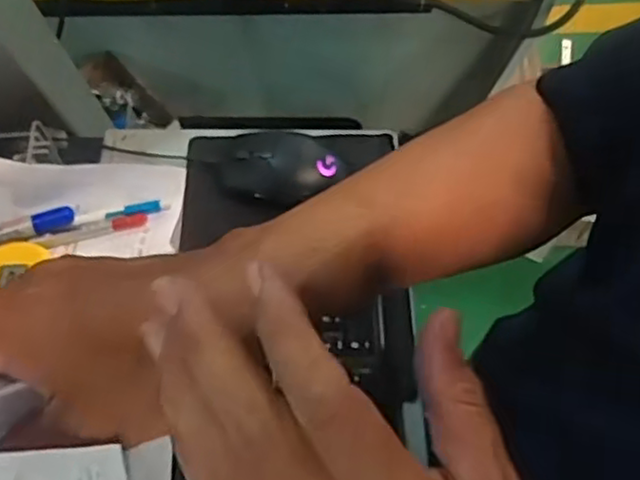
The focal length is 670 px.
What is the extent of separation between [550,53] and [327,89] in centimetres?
58.7

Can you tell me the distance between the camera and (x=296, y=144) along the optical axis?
55.8 cm

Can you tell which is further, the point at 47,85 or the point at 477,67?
the point at 477,67

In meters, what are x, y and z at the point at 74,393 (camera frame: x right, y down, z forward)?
(-0.090, 0.054, 0.252)

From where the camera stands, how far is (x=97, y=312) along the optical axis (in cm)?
25.9

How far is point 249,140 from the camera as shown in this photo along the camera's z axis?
0.562 meters

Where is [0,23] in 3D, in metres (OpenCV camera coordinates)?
(-0.242, -0.164, 0.476)

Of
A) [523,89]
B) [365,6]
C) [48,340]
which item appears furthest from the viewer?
[365,6]

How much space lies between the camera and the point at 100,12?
50.96 inches

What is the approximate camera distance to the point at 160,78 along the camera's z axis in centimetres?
156.3

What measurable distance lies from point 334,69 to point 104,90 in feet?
1.781

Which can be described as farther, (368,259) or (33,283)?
(368,259)

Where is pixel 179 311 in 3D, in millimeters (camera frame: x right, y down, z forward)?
(-48, 23, 232)

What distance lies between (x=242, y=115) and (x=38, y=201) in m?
1.226

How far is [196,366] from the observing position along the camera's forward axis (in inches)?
9.08

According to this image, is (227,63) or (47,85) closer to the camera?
(47,85)

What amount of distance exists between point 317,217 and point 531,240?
147 mm

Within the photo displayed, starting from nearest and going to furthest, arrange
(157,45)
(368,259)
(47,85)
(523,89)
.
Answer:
(368,259), (523,89), (47,85), (157,45)

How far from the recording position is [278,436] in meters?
0.224

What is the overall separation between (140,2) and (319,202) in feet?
3.709

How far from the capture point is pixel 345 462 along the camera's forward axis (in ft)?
0.717

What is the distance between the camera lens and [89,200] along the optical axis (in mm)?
542

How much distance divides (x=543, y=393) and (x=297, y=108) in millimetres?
1409
